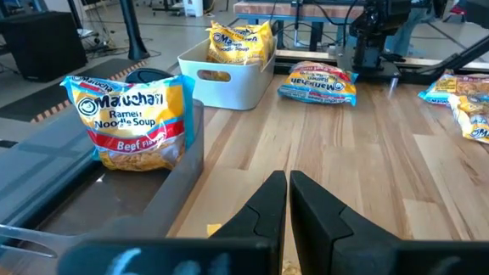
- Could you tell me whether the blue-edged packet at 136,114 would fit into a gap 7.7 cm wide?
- No.
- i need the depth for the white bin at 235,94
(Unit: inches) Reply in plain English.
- The white bin at 235,94 is at a depth of 17.9 in.
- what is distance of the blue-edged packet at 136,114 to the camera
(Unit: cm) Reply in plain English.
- From where the picture was taken, the blue-edged packet at 136,114 is about 29.7 cm away.
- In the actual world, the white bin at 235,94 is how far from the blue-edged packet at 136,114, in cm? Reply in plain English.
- A string stretched from the white bin at 235,94 to the blue-edged packet at 136,114 would measure 18.8 cm.
